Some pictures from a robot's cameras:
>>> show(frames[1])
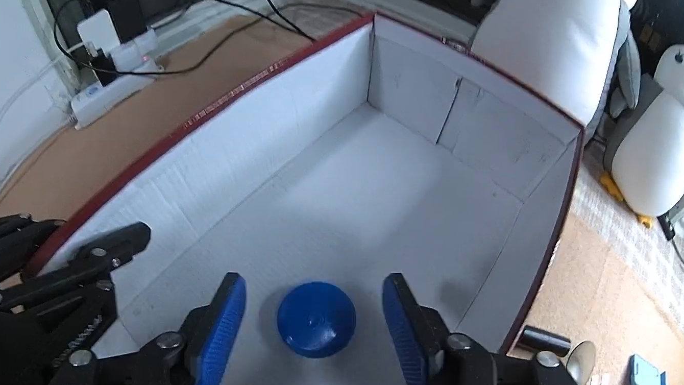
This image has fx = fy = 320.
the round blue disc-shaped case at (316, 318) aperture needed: 5 cm
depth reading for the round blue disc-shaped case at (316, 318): 19 cm
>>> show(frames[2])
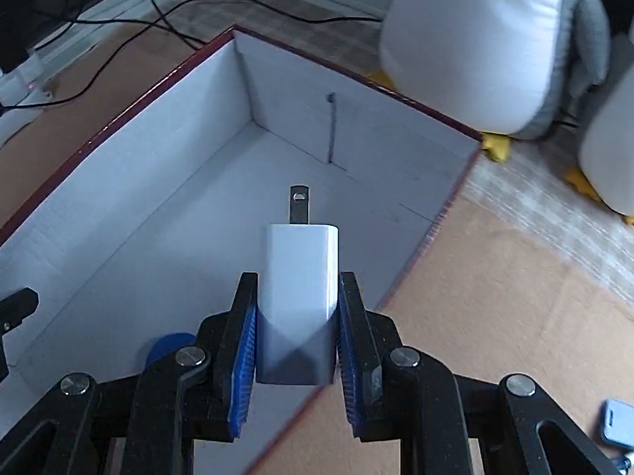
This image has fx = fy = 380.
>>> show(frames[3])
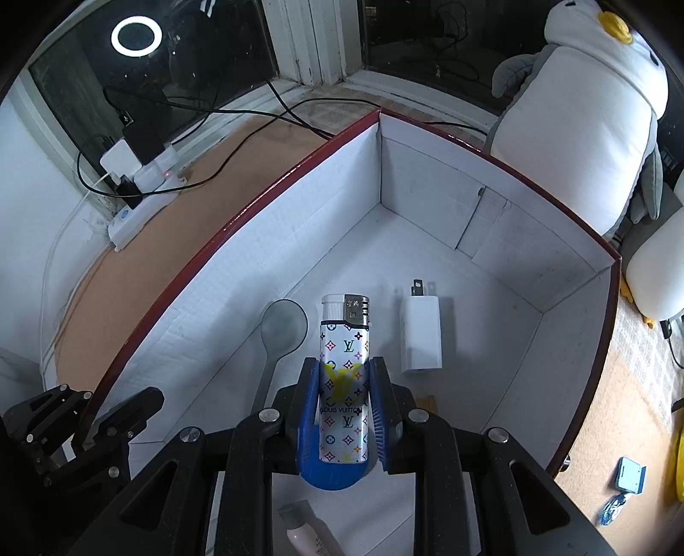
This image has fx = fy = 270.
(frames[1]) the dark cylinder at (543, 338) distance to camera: 17 cm
